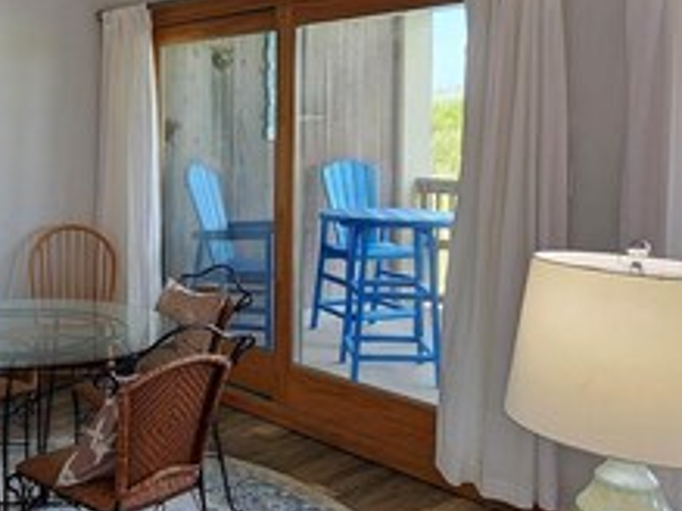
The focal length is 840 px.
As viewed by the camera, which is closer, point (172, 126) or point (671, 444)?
point (671, 444)

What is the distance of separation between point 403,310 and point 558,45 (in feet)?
4.50

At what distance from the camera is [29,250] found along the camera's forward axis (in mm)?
4501

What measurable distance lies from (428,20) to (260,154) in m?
1.11

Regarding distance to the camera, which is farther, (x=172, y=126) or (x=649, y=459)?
(x=172, y=126)

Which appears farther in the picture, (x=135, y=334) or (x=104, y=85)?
(x=104, y=85)

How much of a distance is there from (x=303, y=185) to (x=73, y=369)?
175 cm

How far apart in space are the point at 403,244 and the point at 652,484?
2.28 meters

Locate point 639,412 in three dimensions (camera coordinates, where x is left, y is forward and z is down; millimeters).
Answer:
(-469, 1488, 249)

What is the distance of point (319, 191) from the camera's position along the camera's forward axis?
13.1 ft

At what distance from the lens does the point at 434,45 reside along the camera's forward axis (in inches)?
138

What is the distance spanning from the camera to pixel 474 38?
3.17 metres

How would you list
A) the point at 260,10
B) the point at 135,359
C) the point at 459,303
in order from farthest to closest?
the point at 260,10 → the point at 459,303 → the point at 135,359

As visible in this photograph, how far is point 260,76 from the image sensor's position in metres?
4.10

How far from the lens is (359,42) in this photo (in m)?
3.73

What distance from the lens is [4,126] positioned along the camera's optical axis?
430cm

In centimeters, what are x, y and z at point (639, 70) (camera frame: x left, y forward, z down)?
(-91, 280, -59)

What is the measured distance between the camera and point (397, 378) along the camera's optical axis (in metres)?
3.83

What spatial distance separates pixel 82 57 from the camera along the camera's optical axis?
4.63 metres

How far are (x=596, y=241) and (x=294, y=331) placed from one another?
5.14 ft

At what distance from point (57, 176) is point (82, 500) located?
2.76 meters

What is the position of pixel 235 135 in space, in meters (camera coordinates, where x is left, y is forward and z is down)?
(0.57, 4.30, -0.63)

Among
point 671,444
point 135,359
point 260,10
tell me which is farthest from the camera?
point 260,10
